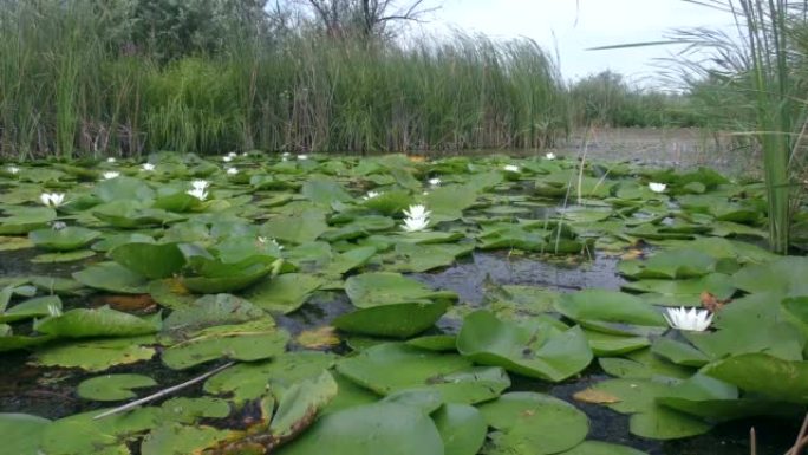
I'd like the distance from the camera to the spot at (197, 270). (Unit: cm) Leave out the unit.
203.6
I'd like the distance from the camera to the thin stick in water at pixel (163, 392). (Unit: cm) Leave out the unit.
144.7
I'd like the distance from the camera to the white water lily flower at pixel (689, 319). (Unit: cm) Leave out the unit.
176.9
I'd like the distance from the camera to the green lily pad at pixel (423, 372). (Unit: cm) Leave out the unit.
158.0
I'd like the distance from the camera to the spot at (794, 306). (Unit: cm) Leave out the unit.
162.8
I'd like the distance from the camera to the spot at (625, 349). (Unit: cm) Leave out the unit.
168.9
